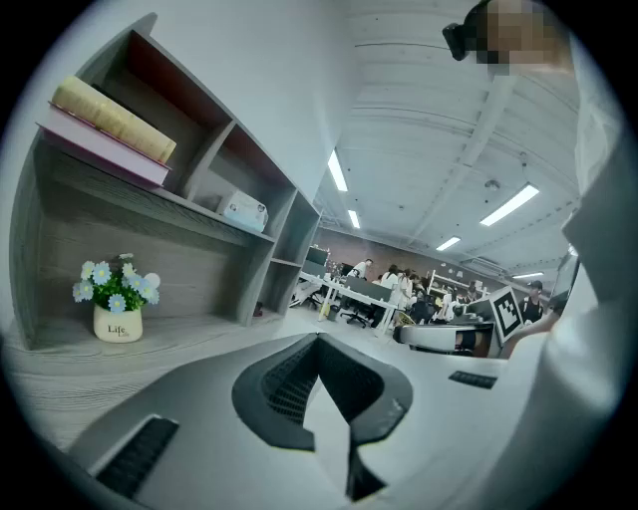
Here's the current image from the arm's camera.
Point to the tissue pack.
column 244, row 212
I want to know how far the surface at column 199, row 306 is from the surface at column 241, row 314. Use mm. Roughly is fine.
155 mm
